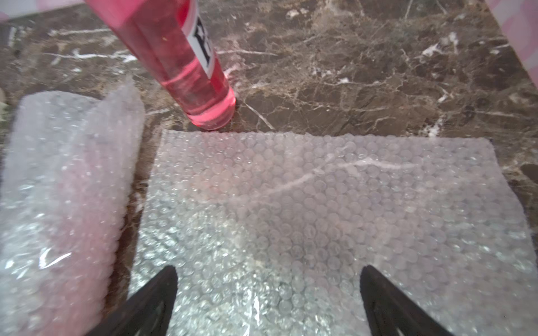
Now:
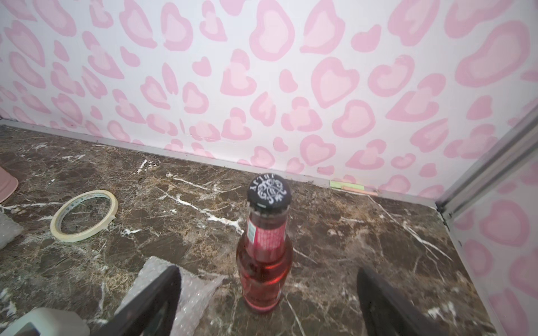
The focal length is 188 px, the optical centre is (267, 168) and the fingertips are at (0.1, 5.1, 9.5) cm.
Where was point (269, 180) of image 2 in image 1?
out of view
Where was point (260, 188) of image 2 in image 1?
out of view
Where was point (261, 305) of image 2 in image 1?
[201, 109]
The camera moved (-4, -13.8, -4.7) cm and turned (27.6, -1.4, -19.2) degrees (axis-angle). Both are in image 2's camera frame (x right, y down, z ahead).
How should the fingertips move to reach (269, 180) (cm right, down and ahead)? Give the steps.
Match in image 1: out of view, so can't triangulate
Estimated depth ≈ 11.9 cm
Right of the camera = (x − centre x) × depth / focal length = (269 − 267) × 11.9 / 188 = 0.1 cm
Down from the camera = (y − centre y) × depth / focal length = (180 − 168) × 11.9 / 188 = 0.8 cm
Offset = (right, down, depth) − fingertips = (0.1, 0.8, 11.9) − (0.1, 5.1, 9.5) = (0.0, -4.3, 2.4) cm
Would closing now pinch that exact spot? no
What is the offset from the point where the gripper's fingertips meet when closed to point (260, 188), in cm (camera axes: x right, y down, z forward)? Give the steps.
Match in image 1: out of view, so can't triangulate
Estimated depth ≈ 11.4 cm
Right of the camera = (x − centre x) × depth / focal length = (260 − 267) × 11.4 / 188 = -0.4 cm
Down from the camera = (y − centre y) × depth / focal length = (188 − 168) × 11.4 / 188 = 1.2 cm
Offset = (right, down, depth) − fingertips = (-0.4, 1.2, 11.4) − (0.1, 5.1, 9.5) = (-0.5, -3.9, 1.9) cm
Would closing now pinch that exact spot? no
